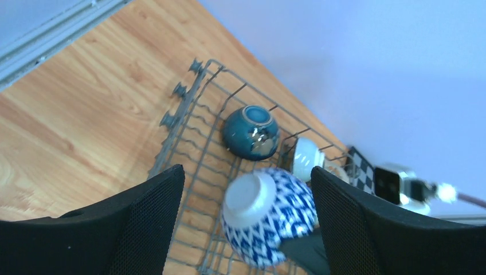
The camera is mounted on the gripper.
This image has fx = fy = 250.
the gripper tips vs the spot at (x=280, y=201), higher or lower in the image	Higher.
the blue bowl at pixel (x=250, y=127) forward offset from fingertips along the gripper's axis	9.2 inches.
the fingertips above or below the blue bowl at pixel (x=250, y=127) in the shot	Below.
